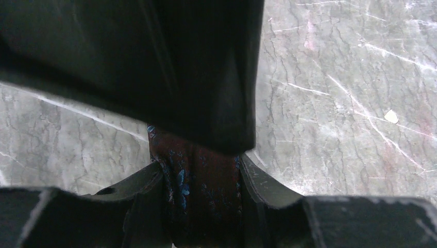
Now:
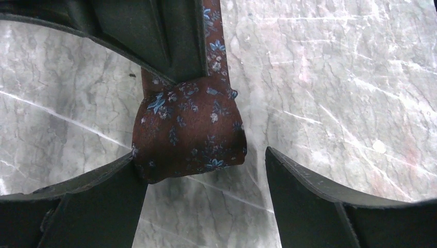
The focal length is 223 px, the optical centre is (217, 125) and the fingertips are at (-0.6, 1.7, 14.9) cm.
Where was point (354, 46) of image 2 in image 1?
[366, 7]
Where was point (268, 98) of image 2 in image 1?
[271, 70]
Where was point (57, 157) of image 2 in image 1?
[53, 144]
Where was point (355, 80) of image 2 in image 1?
[367, 45]
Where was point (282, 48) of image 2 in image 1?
[285, 13]
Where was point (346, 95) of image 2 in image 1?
[356, 63]
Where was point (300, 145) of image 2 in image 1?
[306, 120]
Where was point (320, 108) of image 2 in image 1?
[328, 78]
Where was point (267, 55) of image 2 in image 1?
[268, 22]
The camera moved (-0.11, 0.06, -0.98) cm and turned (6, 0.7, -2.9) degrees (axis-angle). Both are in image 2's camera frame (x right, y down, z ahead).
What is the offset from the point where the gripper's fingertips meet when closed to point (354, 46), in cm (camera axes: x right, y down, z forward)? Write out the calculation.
In image 1: (366, 7)
Lens distortion: small
Corrected for the turn = (366, 7) rotated by (-6, -0.7, 2.9) degrees = (360, 43)
Shift in x = 360 - 354 = 6 px, too small to triangulate
Estimated depth ≈ 19.4 cm
Right of the camera ≈ 12.1 cm
Down from the camera ≈ -6.9 cm
Offset = (right, down, depth) - fingertips = (12.1, -6.9, 19.4) - (-0.6, 1.7, 14.9) = (12.7, -8.6, 4.5) cm
Between the fingers? no
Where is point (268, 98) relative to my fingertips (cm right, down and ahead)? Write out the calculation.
In image 1: (271, 70)
Lens distortion: small
Corrected for the turn = (271, 70) rotated by (-6, -0.7, 2.9) degrees = (269, 97)
Shift in x = 269 - 268 = 1 px, too small to triangulate
Estimated depth ≈ 18.0 cm
Right of the camera = (x - centre x) · depth / focal length = (268 - 217) · 18.0 / 223 = 4.1 cm
Down from the camera = (y - centre y) · depth / focal length = (98 - 125) · 18.0 / 223 = -2.2 cm
Offset = (right, down, depth) - fingertips = (4.1, -2.2, 18.0) - (-0.6, 1.7, 14.9) = (4.7, -3.9, 3.1) cm
Between the fingers? no
